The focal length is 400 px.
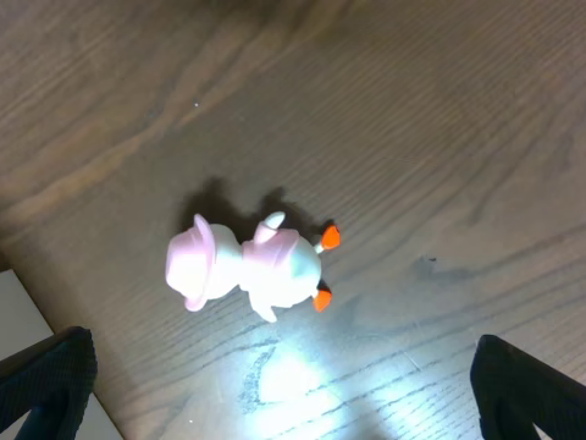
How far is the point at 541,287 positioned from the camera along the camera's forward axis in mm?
306

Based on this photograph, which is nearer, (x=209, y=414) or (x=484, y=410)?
(x=484, y=410)

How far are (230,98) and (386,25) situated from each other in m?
0.124

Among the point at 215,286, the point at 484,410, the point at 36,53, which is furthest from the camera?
the point at 36,53

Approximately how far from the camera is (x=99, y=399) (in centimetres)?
32.0

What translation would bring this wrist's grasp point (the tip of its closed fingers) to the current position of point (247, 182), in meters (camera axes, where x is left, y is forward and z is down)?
(0.031, 0.203, -0.063)

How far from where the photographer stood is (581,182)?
0.297 m

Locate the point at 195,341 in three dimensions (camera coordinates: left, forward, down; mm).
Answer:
(78, 313, 97)

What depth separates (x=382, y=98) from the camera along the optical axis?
290 millimetres

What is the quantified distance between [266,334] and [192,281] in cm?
8.7

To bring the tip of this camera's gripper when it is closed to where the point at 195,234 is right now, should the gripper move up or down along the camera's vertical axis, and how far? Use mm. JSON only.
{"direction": "up", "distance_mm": 25}

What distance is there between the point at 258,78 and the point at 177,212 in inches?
4.59

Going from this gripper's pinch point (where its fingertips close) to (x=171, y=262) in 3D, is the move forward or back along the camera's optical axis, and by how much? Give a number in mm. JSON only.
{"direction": "forward", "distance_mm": 164}

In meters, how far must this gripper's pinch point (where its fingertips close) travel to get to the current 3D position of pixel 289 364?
0.234

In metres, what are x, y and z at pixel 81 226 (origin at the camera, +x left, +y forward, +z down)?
(0.166, 0.303, 0.005)

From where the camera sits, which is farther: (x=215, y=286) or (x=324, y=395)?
(x=324, y=395)

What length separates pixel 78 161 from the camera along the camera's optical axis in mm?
297

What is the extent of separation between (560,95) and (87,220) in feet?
1.196

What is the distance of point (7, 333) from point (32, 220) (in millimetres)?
86

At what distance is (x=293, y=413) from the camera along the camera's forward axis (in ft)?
1.050

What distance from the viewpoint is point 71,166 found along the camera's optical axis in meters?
0.297

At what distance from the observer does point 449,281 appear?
30.6cm

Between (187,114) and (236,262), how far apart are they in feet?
0.385

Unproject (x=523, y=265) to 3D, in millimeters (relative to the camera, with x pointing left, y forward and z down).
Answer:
(-173, 304, 34)

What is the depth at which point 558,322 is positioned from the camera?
309 mm

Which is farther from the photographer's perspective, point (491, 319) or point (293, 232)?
point (491, 319)

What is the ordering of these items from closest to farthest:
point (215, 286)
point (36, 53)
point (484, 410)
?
point (484, 410) → point (215, 286) → point (36, 53)
